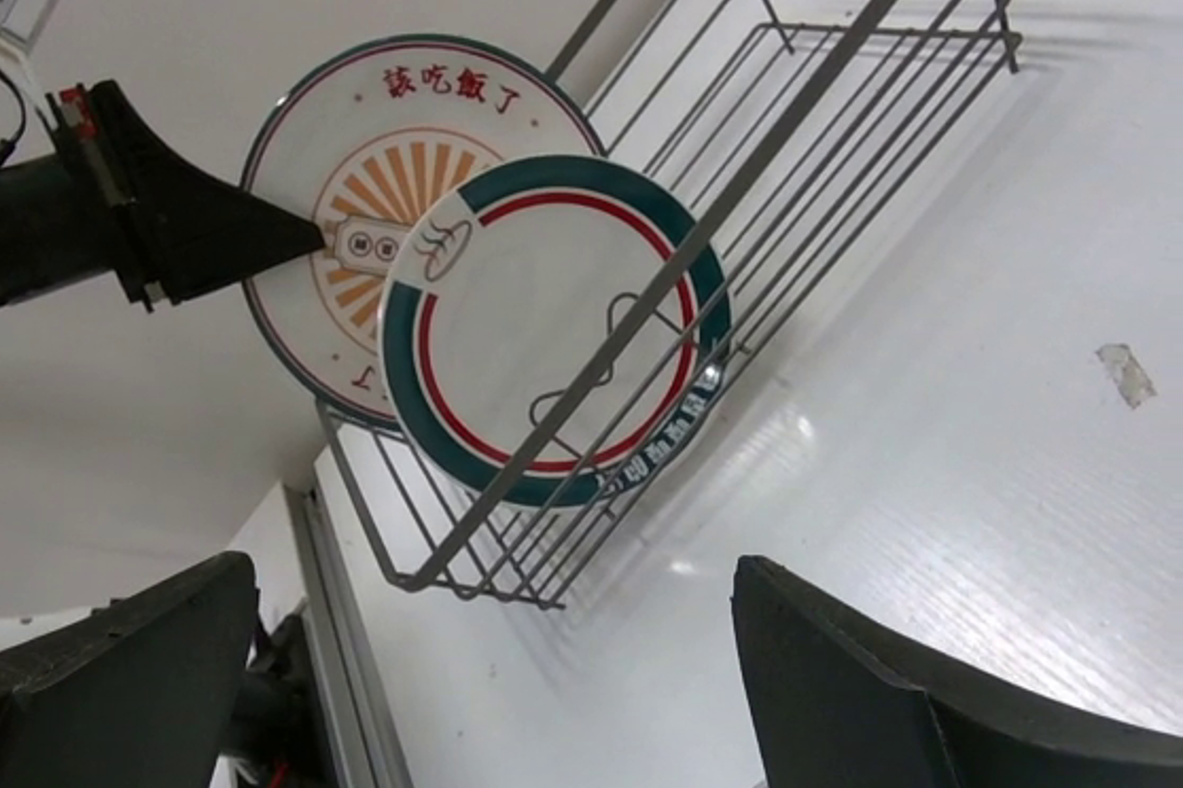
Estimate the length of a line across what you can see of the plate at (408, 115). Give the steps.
Physical size ≈ 17.8 cm
Edges: (273, 348), (497, 51)
Size in the image = √((497 − 273)² + (348 − 51)²) = 372 px
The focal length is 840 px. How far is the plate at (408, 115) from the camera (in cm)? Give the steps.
Depth = focal length × physical size / size in the image = 840 × 17.8 / 372 = 40.2 cm
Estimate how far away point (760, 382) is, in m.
0.44
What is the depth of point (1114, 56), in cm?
37.0
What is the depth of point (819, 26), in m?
0.53
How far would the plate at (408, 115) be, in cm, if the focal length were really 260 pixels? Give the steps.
Depth = focal length × physical size / size in the image = 260 × 17.8 / 372 = 12.4 cm
